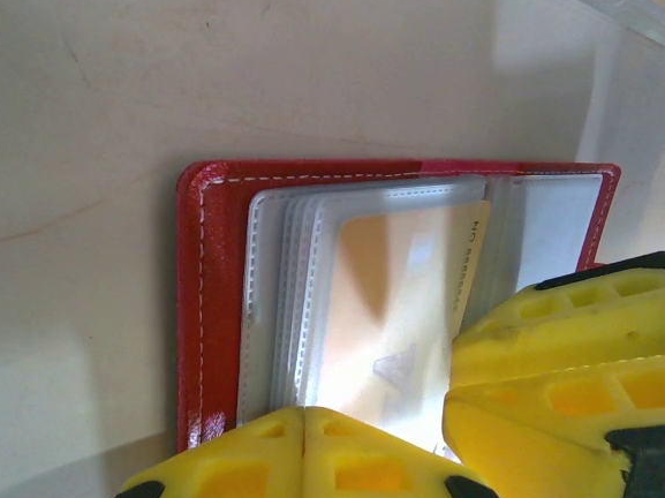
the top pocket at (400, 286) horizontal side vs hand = right
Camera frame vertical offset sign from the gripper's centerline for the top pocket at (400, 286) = up
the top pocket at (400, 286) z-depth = 10 cm
